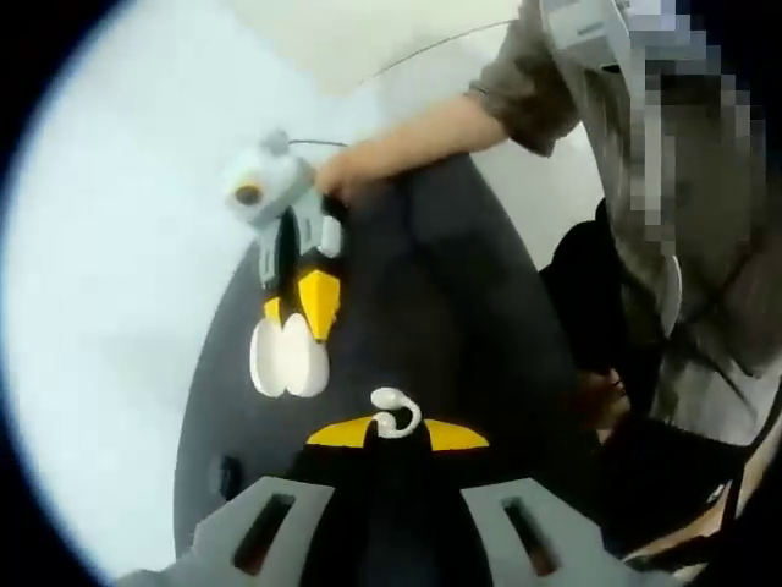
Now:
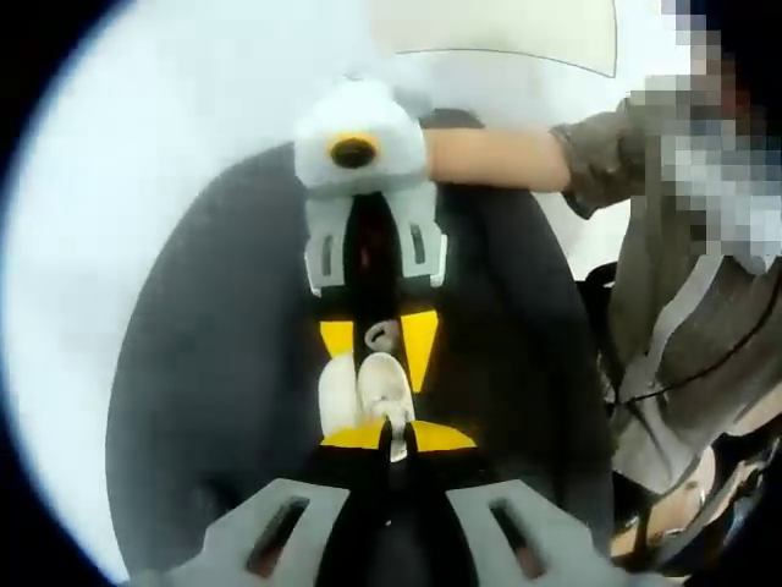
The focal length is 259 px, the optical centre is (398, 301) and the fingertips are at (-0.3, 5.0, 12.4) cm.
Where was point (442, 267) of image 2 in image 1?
[328, 239]
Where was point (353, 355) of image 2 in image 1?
[280, 319]
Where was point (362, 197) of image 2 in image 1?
[284, 213]
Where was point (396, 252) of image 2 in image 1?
[297, 241]
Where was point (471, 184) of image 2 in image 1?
[397, 172]
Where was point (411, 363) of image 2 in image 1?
[309, 313]
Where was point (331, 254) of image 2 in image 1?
[268, 260]
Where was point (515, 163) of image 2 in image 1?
[435, 137]
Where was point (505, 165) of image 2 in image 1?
[425, 143]
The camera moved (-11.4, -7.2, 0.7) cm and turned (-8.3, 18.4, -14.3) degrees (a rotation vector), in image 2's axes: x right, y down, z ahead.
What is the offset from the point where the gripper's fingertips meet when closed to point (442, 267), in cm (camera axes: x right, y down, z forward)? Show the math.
Match in image 1: (328, 239)
Lens distortion: small
With the camera's turn undone = (328, 239) rotated by (8.3, -18.4, 14.3) degrees = (248, 154)
Parallax in x = 248 - 442 = -194 px
Pixels from centre = 248 - 398 = -150 px
Depth = (focal length · move right - pixels from centre · move ahead) / parallax = (259 · (-11.4) - (-150) · 0.7) / (-194) = (-2952.6 - (-105)) / (-194) = -2847.6 / (-194) = 14.7 cm
Right of the camera = (x - centre x) · depth / focal length = (442 - 398) · 14.7 / 259 = 2.5 cm
Down from the camera = (y - centre y) · depth / focal length = (267 - 301) · 14.7 / 259 = -1.9 cm
From the fingertips = (right, down, depth) - fingertips = (2.5, -1.9, 14.7) - (-0.3, 5.0, 12.4) = (2.8, -6.9, 2.3) cm
If I closed now, would that point be between the fingertips? no
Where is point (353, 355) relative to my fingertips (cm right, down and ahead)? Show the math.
Match in image 1: (280, 319)
Lens distortion: small
With the camera's turn undone = (280, 319) rotated by (8.3, -18.4, 14.3) degrees = (160, 232)
Parallax in x = 160 - 353 = -193 px
Pixels from centre = 160 - 398 = -238 px
Depth = (focal length · move right - pixels from centre · move ahead) / parallax = (259 · (-11.4) - (-238) · 0.7) / (-193) = (-2952.6 - (-166.6)) / (-193) = -2786 / (-193) = 14.4 cm
Right of the camera = (x - centre x) · depth / focal length = (353 - 398) · 14.4 / 259 = -2.5 cm
Down from the camera = (y - centre y) · depth / focal length = (355 - 301) · 14.4 / 259 = 3.0 cm
From the fingertips = (right, down, depth) - fingertips = (-2.5, 3.0, 14.4) - (-0.3, 5.0, 12.4) = (-2.2, -2.0, 2.0) cm
If I closed now, would that point be between the fingertips? no
